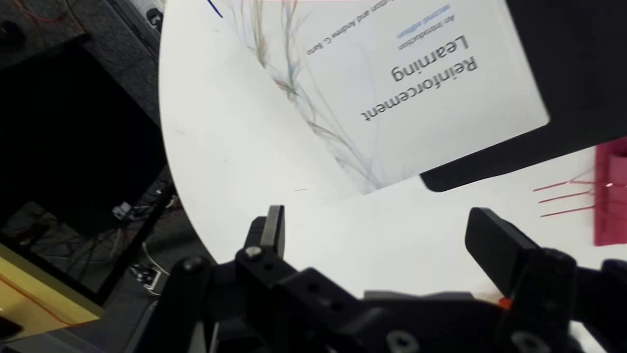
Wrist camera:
Please tell me whether the point at 158,286 or the white book titled Reinforcement Learning at 422,84 is farther from the camera.
Answer:
point at 158,286
Can you tell how far the point at 277,93 is from the camera in millimeters? Number only.
Answer:
403
Relative to the camera, is the point at 309,264 farther off than the point at 74,303?
Answer:
No.
Depth comparison between the point at 264,254 and the point at 293,234: which is farther?
Answer:
point at 293,234
In this picture, how far from the camera is the point at 365,140 in millimeters? Number only.
Answer:
330
